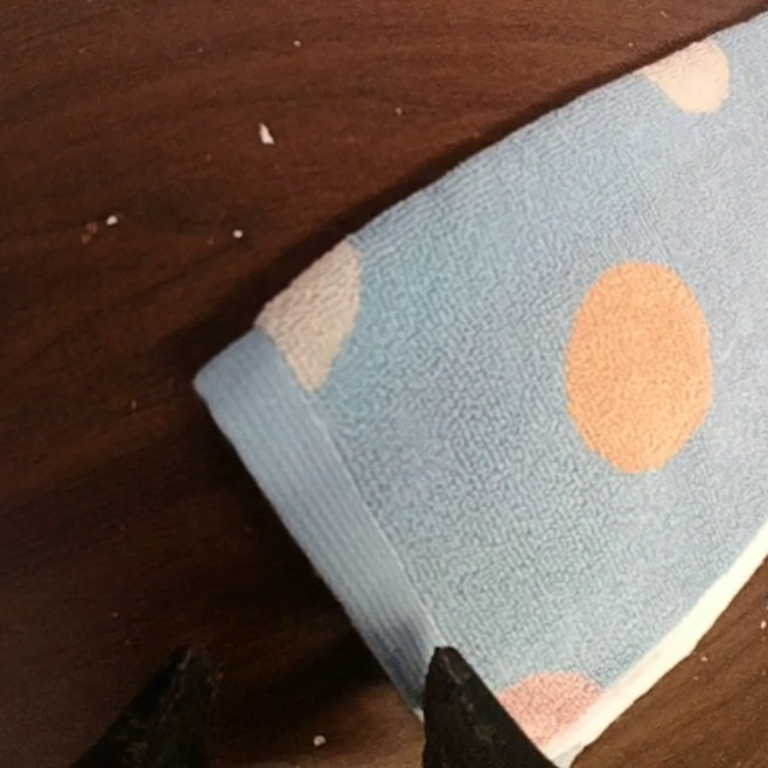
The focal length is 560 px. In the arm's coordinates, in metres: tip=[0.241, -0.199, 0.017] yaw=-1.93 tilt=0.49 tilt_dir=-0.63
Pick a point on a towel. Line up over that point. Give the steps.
Towel: at (528, 412)
Where the gripper would land: (307, 654)
Error right in the image: about 0.042 m
Error up in the image: about 0.049 m
Image right, in the arm's axes = (cos(yaw), sin(yaw)) = (cos(-1.93), sin(-1.93)) = (-0.352, -0.936)
Image up, in the arm's axes = (-sin(yaw), cos(yaw)) = (0.936, -0.352)
Move = error right * image right + error up * image up = 0.042 * (-0.352, -0.936) + 0.049 * (0.936, -0.352) = (0.031, -0.057) m
New position = tip + move = (0.241, -0.199) + (0.031, -0.057) = (0.272, -0.256) m
Length of the move = sqrt(0.031^2 + (-0.057)^2) = 0.065 m
Lined up before moving (within 0.02 m)? 0.065 >= 0.02, so no
